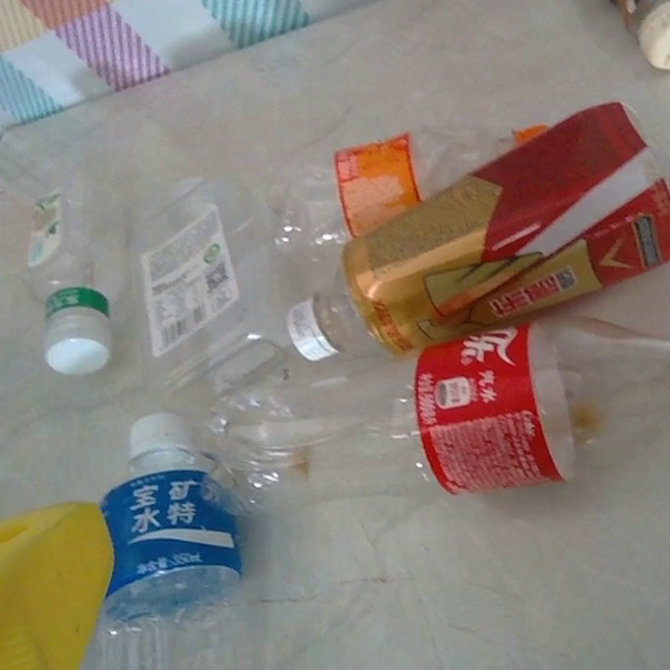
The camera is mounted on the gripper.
If the image were spun half a turn in its own plane, would the red-labelled bottle at pixel (x=490, y=409) lie to the right or left of the blue-labelled bottle at pixel (x=168, y=532)?
1) left 2) right
1) left
If the red-labelled bottle at pixel (x=490, y=409) gets towed away from the middle of the image, which side goes last, left or right?
1) right 2) left
2) left
